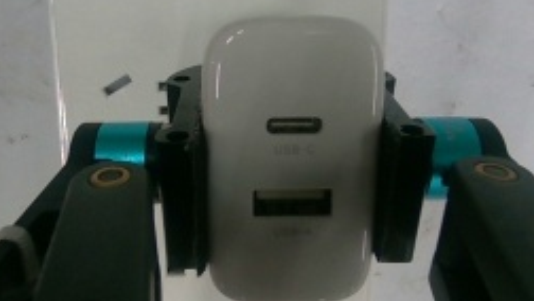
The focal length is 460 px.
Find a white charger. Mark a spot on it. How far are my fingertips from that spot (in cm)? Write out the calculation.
Where the fingertips would meet: at (275, 155), depth: about 11.2 cm
White charger: at (291, 68), depth: about 8.6 cm
Ahead = object depth - fingertip depth = 8.6 - 11.2 = -2.6 cm
Right of the fingertips: about 0.1 cm
Down from the fingertips: about -1.8 cm
Distance = sqrt(ahead^2 + right^2 + down^2) = sqrt((-2.6)^2 + 0.1^2 + (-1.8)^2) = 3.2 cm
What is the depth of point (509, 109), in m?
0.155
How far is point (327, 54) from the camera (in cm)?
8.6
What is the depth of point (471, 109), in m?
0.155
